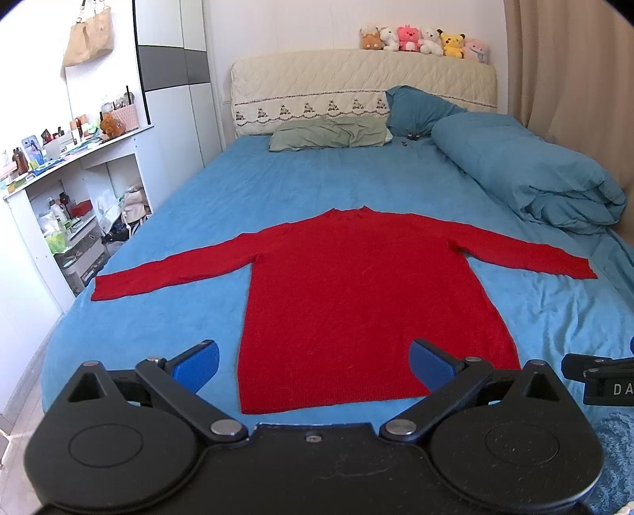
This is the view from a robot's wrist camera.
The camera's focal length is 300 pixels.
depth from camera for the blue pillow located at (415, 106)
144.1 cm.

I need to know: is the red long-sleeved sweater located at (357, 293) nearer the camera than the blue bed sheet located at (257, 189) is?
Yes.

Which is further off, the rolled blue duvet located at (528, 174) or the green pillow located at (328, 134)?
The green pillow.

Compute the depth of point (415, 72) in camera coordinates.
142.9 cm.

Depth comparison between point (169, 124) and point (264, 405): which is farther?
Point (169, 124).

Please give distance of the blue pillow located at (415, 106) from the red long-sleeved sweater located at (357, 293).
150.0 cm.

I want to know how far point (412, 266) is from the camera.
53.4 cm.

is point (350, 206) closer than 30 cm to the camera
No.

